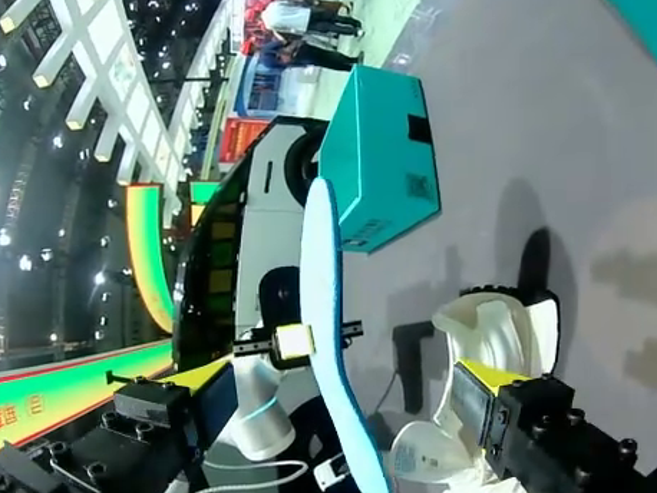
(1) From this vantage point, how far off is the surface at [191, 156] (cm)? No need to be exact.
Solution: 664 cm.
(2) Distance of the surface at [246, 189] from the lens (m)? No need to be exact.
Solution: 2.78 m.
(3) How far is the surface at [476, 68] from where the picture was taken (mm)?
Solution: 360 mm.
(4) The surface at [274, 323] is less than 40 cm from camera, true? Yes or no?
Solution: Yes.
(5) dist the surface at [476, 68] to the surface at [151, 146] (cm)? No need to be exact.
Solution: 766 cm.
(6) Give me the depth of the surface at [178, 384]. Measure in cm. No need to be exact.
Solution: 8 cm.
